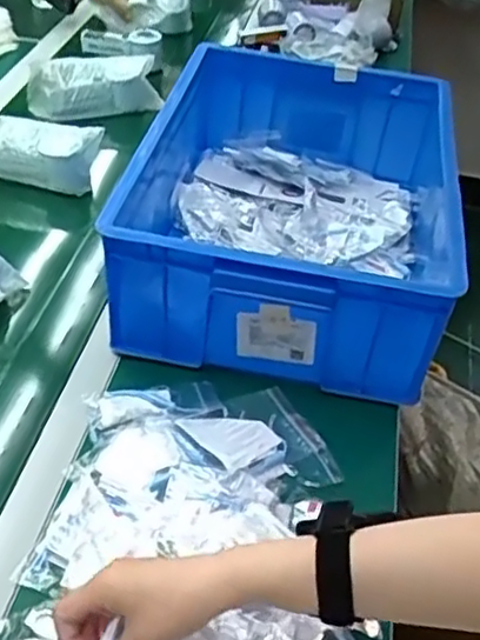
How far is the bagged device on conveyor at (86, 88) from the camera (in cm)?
116.8
